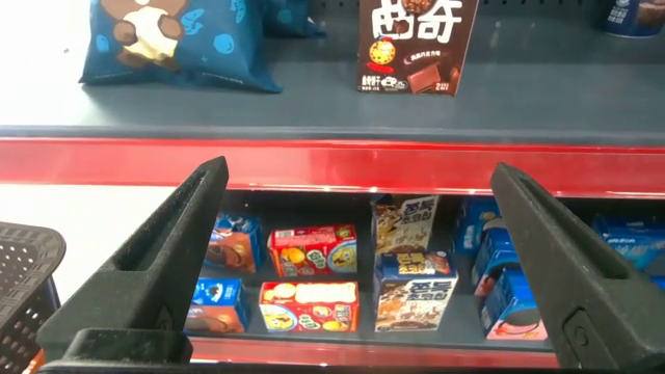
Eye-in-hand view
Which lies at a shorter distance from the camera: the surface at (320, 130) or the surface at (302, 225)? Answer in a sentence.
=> The surface at (320, 130) is in front.
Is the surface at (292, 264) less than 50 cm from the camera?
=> No
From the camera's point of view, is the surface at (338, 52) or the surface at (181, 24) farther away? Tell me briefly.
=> Farther: the surface at (338, 52)
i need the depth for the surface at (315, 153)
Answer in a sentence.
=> The depth is 27.5 cm.
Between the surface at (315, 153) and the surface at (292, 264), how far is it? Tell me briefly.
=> 39.8 cm or so.
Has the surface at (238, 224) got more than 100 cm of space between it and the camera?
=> No
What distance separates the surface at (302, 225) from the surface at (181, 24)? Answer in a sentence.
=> It comes to 45.8 cm.
